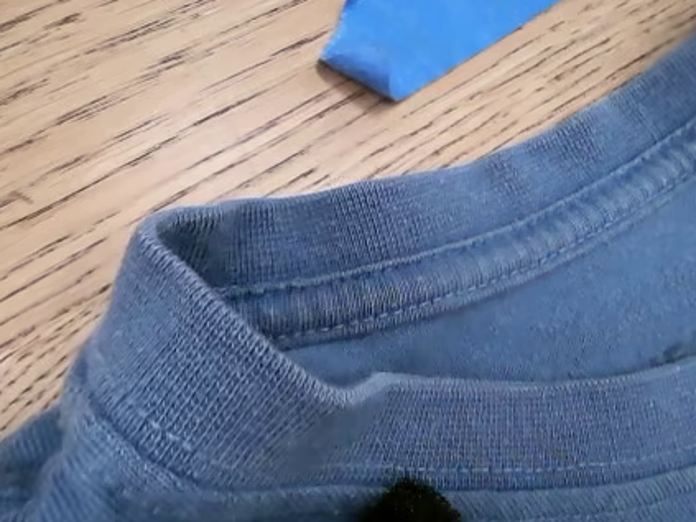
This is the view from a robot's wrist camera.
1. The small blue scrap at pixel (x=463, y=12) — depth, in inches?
~4.4 in
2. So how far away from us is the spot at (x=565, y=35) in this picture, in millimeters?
~116 mm
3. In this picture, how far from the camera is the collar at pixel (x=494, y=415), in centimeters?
~8.5 cm
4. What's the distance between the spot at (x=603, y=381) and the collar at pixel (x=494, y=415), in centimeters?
~2.0 cm
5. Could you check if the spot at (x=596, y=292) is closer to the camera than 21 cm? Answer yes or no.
Yes
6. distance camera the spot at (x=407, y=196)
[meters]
~0.091 m
